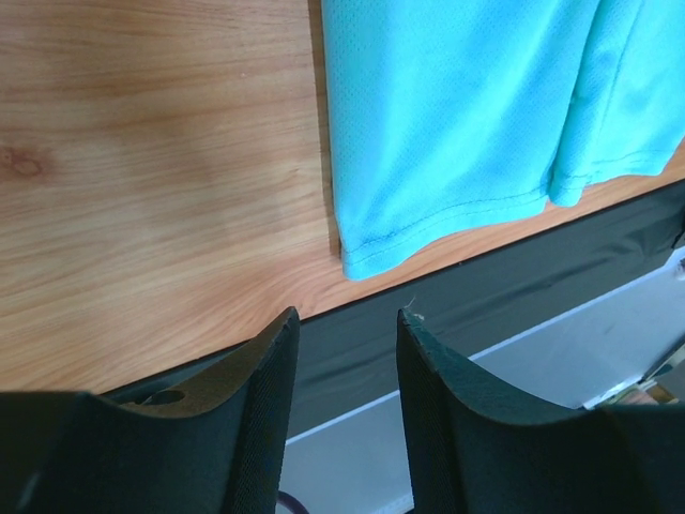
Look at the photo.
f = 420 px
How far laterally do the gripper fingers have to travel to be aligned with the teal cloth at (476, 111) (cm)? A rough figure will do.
right by 5 centimeters
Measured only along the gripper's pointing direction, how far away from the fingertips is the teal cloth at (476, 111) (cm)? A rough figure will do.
approximately 8 centimeters
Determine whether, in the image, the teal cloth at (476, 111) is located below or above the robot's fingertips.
above
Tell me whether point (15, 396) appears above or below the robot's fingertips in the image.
below
